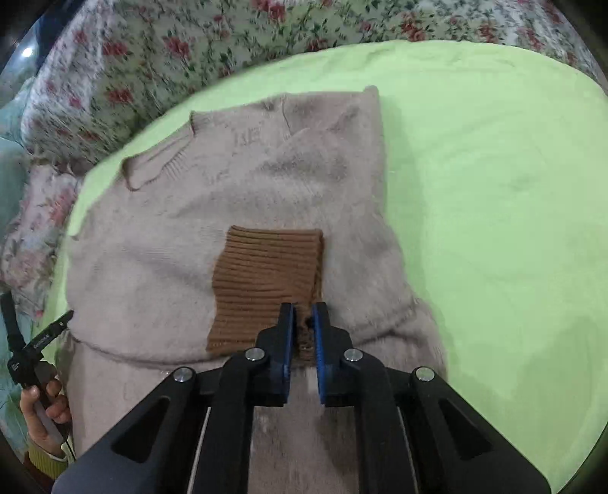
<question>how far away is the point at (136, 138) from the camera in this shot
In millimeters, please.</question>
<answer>Around 320 millimeters</answer>
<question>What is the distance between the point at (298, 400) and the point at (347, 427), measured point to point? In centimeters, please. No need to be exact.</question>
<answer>Around 3 centimeters</answer>
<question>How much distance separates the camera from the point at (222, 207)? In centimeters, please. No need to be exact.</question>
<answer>Around 18 centimeters</answer>
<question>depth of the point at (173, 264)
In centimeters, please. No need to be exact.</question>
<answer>Around 17 centimeters</answer>
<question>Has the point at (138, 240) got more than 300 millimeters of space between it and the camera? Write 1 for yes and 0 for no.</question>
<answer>0</answer>
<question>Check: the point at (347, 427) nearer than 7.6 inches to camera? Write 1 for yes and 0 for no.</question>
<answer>1</answer>
